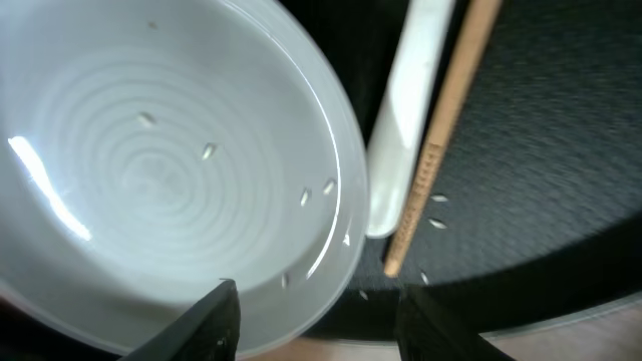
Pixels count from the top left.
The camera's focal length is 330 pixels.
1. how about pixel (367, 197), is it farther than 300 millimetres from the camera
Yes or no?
No.
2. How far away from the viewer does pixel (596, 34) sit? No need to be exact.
Around 107 millimetres.
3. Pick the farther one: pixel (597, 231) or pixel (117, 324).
Pixel (117, 324).
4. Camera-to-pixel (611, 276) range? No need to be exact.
Around 150 millimetres.
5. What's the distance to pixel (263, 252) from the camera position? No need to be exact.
Around 167 millimetres.
